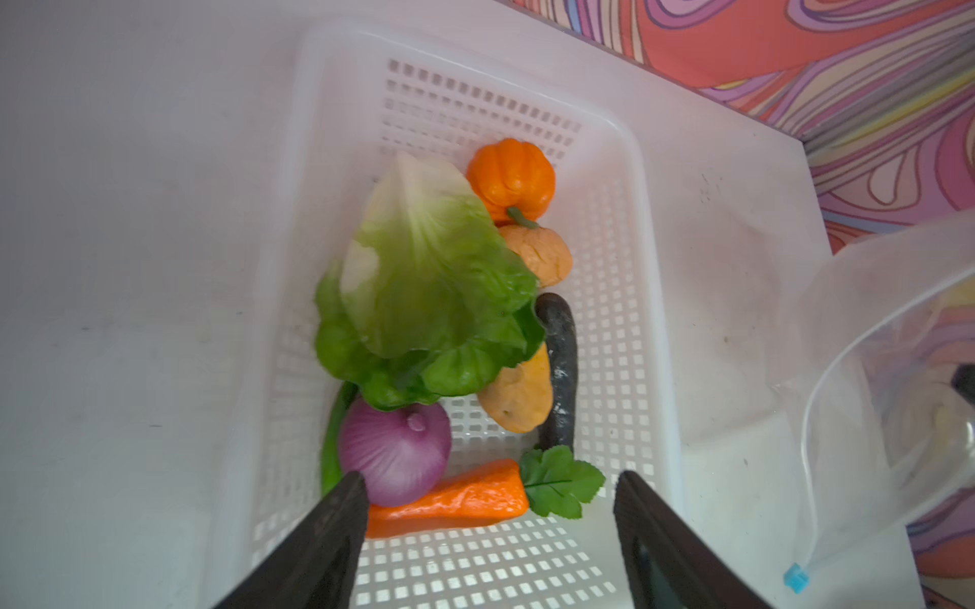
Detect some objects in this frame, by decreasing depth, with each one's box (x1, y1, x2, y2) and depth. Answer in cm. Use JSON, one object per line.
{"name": "dark eggplant", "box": [535, 293, 578, 450], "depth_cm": 29.4}
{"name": "brown potato", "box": [499, 225, 573, 288], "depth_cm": 28.1}
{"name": "white plastic basket", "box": [204, 20, 681, 609], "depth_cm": 25.7}
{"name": "orange carrot", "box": [366, 459, 529, 538], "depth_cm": 24.9}
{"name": "green cucumber", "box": [321, 381, 359, 496], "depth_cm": 22.5}
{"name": "purple onion", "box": [338, 397, 451, 507], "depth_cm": 20.9}
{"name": "green lettuce", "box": [315, 154, 545, 410], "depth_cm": 19.0}

